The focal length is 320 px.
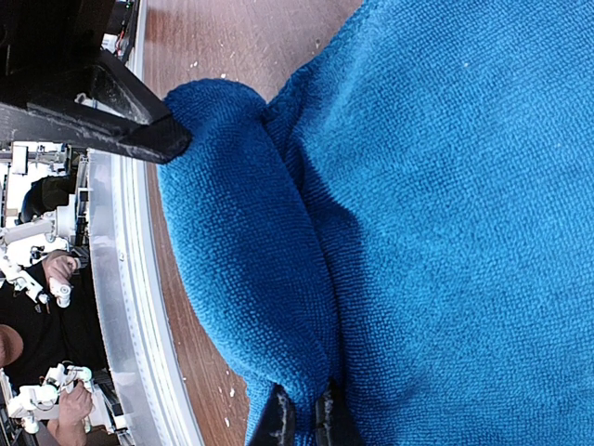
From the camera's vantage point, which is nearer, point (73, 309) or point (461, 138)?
point (461, 138)

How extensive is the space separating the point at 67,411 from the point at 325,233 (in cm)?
99.9

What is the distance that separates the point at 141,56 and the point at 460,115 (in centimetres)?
40.6

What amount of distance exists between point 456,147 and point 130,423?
2.564 feet

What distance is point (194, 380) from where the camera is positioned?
0.212m

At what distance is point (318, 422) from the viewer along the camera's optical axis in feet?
0.222

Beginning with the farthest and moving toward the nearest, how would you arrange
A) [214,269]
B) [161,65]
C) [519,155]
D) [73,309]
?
[73,309] → [161,65] → [214,269] → [519,155]

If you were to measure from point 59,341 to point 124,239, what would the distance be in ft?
2.863

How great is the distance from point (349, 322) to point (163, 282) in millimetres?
206

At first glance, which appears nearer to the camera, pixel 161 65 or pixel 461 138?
pixel 461 138

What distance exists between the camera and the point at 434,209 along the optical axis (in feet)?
0.237

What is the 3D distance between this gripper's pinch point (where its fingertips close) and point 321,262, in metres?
0.043

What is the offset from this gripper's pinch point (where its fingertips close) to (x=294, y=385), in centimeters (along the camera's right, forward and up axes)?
(-0.3, -1.8, 1.2)

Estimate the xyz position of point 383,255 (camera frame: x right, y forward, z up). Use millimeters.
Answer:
(22, 83, -9)

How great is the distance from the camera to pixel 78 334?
862mm

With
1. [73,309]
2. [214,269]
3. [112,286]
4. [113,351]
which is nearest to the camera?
[214,269]

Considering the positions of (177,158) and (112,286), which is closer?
(177,158)

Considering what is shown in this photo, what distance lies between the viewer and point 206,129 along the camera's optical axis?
0.090 m

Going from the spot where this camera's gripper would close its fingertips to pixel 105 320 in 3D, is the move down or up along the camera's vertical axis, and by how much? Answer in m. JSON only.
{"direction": "down", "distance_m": 0.160}

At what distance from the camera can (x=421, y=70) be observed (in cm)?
7.0

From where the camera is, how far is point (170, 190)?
8.7 centimetres

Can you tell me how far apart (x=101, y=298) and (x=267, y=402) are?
685mm

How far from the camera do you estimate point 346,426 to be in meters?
0.063

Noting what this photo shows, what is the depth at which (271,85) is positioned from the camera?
13.3 centimetres

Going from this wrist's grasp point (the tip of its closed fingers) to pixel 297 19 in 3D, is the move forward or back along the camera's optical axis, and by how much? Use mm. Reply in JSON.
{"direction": "forward", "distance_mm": 28}

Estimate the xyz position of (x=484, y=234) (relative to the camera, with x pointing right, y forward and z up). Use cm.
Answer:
(4.2, 6.4, -0.3)

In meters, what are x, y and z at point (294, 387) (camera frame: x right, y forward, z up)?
(-0.002, 0.074, -0.043)
